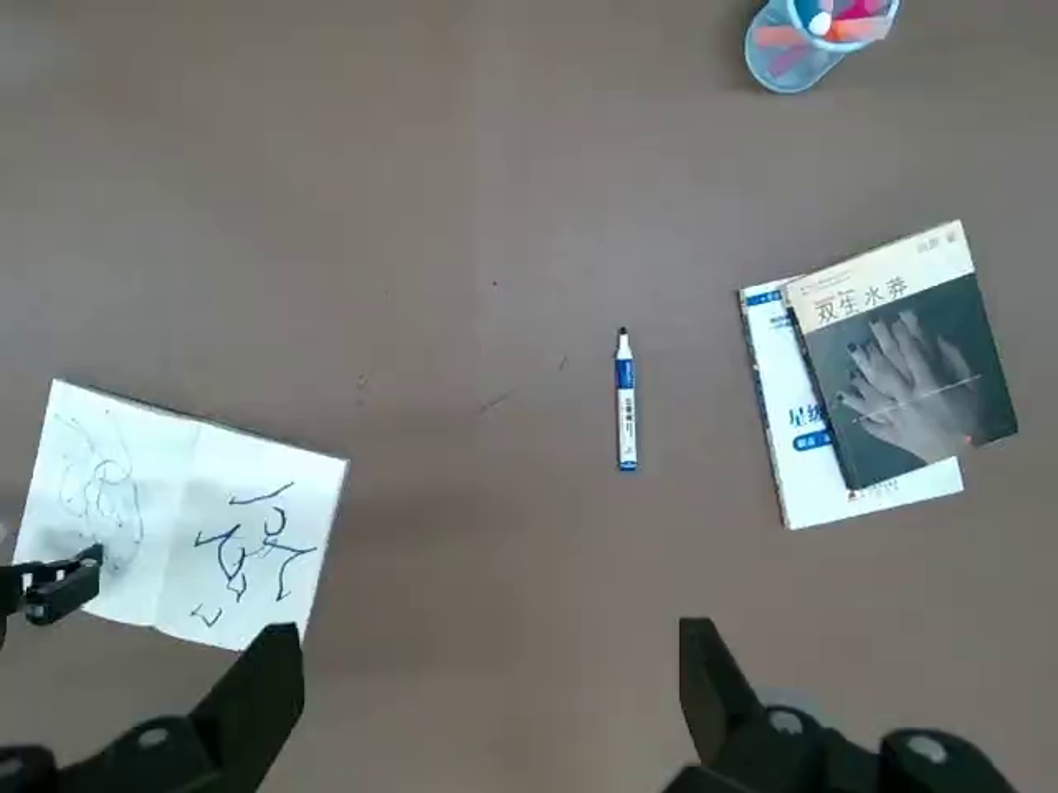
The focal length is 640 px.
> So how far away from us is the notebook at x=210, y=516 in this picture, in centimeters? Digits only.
60.9
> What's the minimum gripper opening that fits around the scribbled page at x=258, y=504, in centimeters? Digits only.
14.1
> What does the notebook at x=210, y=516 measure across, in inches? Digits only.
11.4
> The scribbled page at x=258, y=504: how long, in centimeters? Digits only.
20.7
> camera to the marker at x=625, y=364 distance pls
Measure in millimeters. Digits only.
604
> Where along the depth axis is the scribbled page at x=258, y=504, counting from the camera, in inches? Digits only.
24.0
